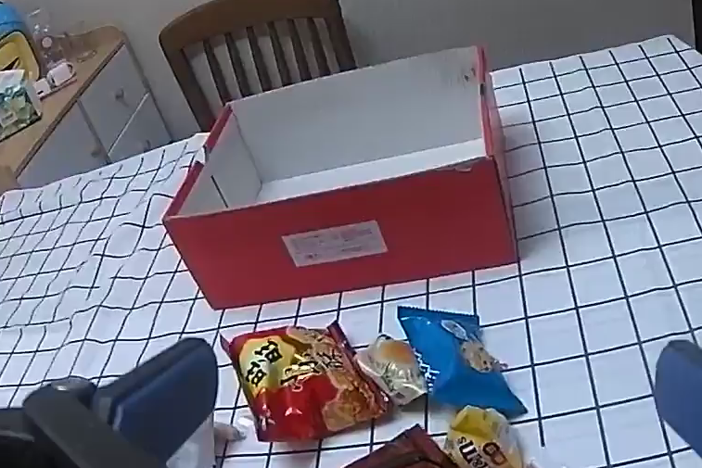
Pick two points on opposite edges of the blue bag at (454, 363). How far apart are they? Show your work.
True span ~ 4.6 cm
Endpoints: (425, 379), (485, 347)
Apparent span = sqrt((485 - 425)**2 + (379 - 347)**2) = 68 px
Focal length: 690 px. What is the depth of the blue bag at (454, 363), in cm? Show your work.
Distance from the camera = focal length * true span / apparent span = 690 * 4.6 / 68 = 46.7 cm
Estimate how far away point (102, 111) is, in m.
1.30
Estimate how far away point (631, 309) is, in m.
0.49
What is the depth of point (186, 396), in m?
0.12
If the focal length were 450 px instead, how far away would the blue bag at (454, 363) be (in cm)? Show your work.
Distance from the camera = focal length * true span / apparent span = 450 * 4.6 / 68 = 30.4 cm
